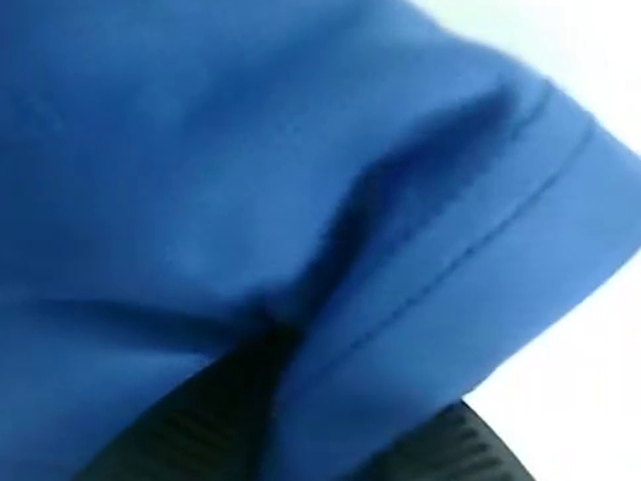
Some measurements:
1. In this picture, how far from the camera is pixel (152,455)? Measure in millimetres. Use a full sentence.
The camera is separated from pixel (152,455) by 90 millimeters.
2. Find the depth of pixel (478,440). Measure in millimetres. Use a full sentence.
The distance from the camera to pixel (478,440) comes out to 92 millimeters.
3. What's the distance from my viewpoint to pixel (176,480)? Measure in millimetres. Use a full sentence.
Measured from the camera, pixel (176,480) is 86 millimeters away.
